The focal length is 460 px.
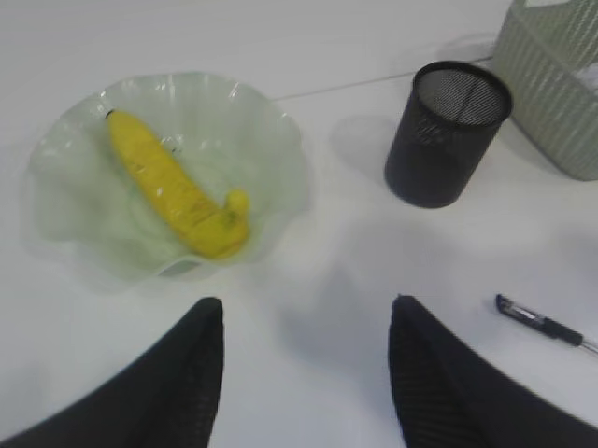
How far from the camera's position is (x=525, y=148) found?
19.51 inches

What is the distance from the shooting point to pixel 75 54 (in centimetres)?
52.8

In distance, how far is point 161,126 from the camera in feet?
1.48

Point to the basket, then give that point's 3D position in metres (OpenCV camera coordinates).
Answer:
(551, 84), at (0.241, -0.119, 0.443)

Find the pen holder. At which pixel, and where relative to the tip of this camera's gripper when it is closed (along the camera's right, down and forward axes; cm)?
(447, 132), offset (11.6, -9.3, 25.0)

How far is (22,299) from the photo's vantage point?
0.35 metres

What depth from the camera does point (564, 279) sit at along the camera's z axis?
15.71 inches

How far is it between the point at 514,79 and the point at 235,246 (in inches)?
13.77

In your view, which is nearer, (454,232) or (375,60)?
(454,232)

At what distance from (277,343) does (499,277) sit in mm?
199

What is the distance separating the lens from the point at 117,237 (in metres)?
0.39

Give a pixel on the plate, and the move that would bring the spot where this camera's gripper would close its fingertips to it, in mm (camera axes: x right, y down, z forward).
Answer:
(279, 139), offset (-20, -95, 297)

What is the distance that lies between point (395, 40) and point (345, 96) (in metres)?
0.13

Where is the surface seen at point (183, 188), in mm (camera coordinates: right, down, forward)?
(-97, -17, 386)

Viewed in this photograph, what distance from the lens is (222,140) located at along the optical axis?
456mm

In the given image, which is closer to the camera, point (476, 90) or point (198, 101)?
point (476, 90)

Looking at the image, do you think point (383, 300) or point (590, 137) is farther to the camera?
point (590, 137)

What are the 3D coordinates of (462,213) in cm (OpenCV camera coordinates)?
(15.3, 0.4, 43.5)

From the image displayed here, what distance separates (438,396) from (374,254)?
1.042 feet

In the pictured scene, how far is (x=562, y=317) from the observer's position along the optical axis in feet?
1.24
